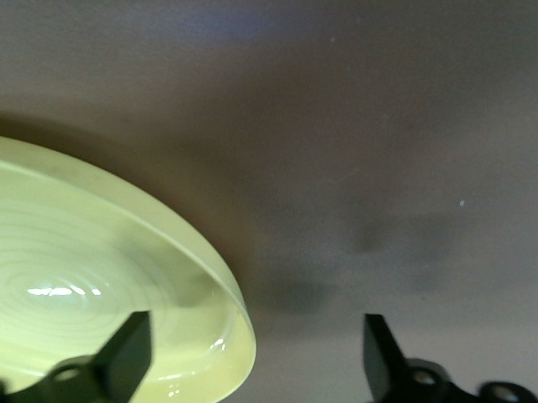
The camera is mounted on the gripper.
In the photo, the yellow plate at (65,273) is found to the left of the gripper.
